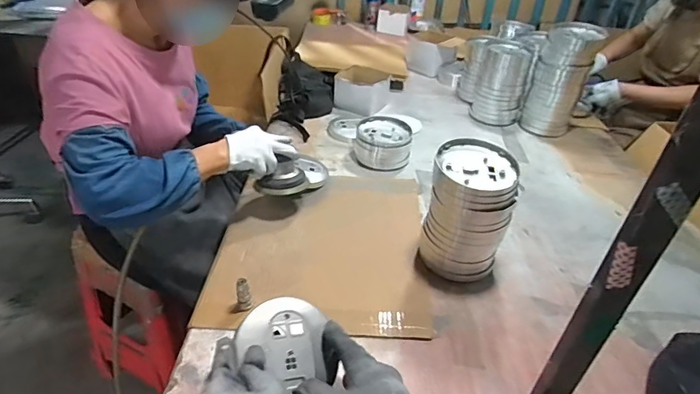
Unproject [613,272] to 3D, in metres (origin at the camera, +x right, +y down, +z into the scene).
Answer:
(0.213, 0.061, 0.358)

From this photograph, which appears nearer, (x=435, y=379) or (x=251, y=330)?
(x=251, y=330)

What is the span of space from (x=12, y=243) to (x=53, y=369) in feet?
1.994

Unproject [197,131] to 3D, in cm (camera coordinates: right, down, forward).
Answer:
(-35.0, -14.9, 101.8)

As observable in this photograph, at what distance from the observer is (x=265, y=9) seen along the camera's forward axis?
2.448 feet

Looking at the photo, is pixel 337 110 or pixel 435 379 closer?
pixel 435 379

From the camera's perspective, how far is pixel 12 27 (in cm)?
179.8

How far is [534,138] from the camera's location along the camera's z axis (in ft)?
3.837

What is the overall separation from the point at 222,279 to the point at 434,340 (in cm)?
36.3

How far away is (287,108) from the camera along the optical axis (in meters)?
1.236

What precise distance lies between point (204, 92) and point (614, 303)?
36.76 inches

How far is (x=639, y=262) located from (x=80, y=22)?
0.808m

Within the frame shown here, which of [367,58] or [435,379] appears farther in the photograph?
[367,58]

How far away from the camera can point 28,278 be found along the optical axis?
1.557m

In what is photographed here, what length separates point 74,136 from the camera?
670mm

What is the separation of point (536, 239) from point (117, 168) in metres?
0.759

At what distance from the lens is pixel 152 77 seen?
0.802 metres

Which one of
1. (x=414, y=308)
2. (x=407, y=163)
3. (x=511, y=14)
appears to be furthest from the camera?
(x=511, y=14)

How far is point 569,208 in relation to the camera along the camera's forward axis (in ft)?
3.060

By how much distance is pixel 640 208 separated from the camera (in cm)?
32.7

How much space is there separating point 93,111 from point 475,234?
634mm

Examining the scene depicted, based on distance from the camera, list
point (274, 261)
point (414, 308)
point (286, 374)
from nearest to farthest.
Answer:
point (286, 374) < point (414, 308) < point (274, 261)

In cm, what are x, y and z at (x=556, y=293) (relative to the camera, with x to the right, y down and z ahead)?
(34.5, 16.2, 74.1)
